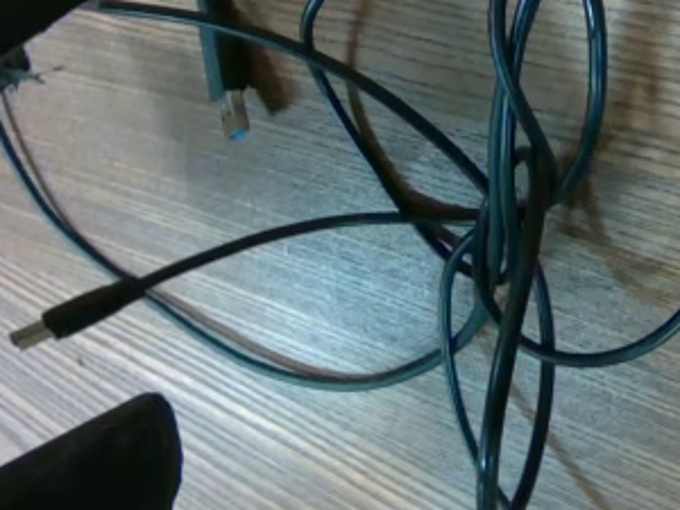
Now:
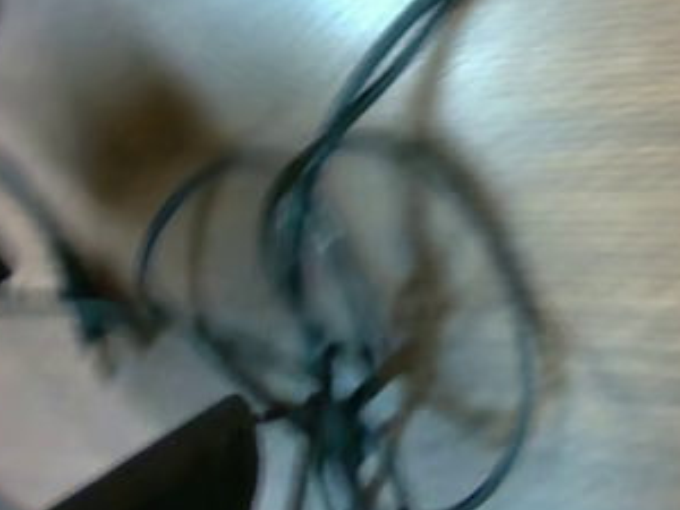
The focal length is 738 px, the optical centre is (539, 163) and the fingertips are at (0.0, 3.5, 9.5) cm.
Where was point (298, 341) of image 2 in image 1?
[458, 138]
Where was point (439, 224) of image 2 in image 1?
[674, 39]
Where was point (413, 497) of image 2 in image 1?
[554, 331]
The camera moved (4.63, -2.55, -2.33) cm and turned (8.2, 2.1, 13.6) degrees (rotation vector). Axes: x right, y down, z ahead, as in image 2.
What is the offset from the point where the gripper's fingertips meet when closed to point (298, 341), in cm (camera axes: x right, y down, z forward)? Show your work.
Same point in image 1: (458, 138)
Lens distortion: small
Without the rotation = (458, 138) rotated by (-8.2, -2.1, -13.6) degrees = (439, 266)
Shift in x = 439 − 298 = 141 px
Pixels from centre = 439 − 539 = -100 px
Depth = (focal length × move right − pixels from centre × move ahead) / shift = (738 × 4.63 − (-100) × (-2.33)) / 141 = (3416.94 − 233) / 141 = 3183.94 / 141 = 22.6 cm
Right of the camera = (x − centre x) × depth / focal length = (298 − 539) × 22.6 / 738 = -7.4 cm
Down from the camera = (y − centre y) × depth / focal length = (341 − 163) × 22.6 / 738 = 5.5 cm
Offset = (right, down, depth) − fingertips = (-7.4, 5.5, 22.6) − (0.0, 3.5, 9.5) = (-7.4, 2.0, 13.1) cm
If I closed now, would that point be between the fingertips? no
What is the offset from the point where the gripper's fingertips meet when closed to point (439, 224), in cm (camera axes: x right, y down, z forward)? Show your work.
Same point in image 1: (674, 39)
Lens distortion: small
Without the rotation = (674, 39) rotated by (-8.2, -2.1, -13.6) degrees = (625, 121)
Shift in x = 625 − 439 = 186 px
Pixels from centre = 625 − 539 = 86 px
Depth = (focal length × move right − pixels from centre × move ahead) / shift = (738 × 4.63 − 86 × (-2.33)) / 186 = (3416.94 − (-200.38)) / 186 = 3617.32 / 186 = 19.4 cm
Right of the camera = (x − centre x) × depth / focal length = (439 − 539) × 19.4 / 738 = -2.6 cm
Down from the camera = (y − centre y) × depth / focal length = (224 − 163) × 19.4 / 738 = 1.6 cm
Offset = (right, down, depth) − fingertips = (-2.6, 1.6, 19.4) − (0.0, 3.5, 9.5) = (-2.6, -1.9, 9.9) cm
If I closed now, would that point be between the fingertips? no
